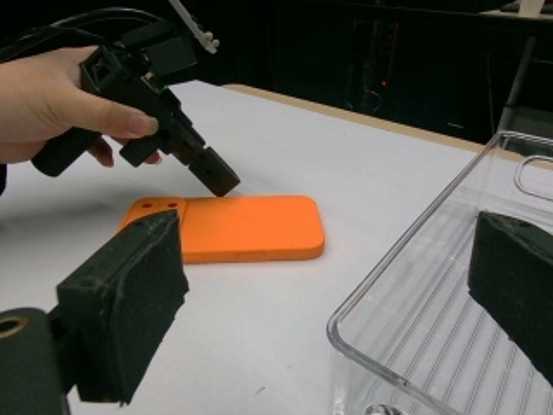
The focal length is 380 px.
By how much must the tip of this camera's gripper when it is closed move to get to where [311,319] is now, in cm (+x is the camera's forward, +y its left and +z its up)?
(11.0, -0.7, -6.0)

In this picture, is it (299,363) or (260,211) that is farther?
(260,211)

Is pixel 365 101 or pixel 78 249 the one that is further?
pixel 365 101

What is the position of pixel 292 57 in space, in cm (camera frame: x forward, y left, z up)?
(163.1, -7.4, 65.2)

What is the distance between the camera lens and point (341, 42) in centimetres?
156.1

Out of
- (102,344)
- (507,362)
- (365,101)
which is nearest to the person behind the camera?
(102,344)

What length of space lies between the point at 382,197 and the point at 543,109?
1.551 meters

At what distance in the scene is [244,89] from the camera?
2.462 ft

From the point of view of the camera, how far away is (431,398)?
0.318ft

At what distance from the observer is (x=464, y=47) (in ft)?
5.440

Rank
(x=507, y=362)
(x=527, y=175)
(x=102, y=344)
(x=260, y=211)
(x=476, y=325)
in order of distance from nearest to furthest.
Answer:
1. (x=102, y=344)
2. (x=507, y=362)
3. (x=476, y=325)
4. (x=260, y=211)
5. (x=527, y=175)

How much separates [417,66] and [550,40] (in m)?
0.617

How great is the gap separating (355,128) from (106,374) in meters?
0.475

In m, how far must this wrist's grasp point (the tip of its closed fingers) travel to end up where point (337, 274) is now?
0.151

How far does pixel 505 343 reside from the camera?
201 mm

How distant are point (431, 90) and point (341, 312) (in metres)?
1.985

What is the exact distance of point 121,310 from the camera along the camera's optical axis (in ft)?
0.212

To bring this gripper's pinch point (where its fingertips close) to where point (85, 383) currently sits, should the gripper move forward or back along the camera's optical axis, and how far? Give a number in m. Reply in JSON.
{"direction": "back", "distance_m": 0.046}

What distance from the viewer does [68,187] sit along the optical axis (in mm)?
359

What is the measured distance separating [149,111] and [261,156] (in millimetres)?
171

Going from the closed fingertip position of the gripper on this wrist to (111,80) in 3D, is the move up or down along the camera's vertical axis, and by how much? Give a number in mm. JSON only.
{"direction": "up", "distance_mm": 90}

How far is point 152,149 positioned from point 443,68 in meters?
1.840

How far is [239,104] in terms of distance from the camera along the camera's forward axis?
0.584 m

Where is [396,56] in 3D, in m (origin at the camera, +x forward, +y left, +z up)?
(1.934, -0.632, 0.794)

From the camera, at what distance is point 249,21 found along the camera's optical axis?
152.9cm

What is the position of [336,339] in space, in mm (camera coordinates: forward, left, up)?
(116, -19, -41)
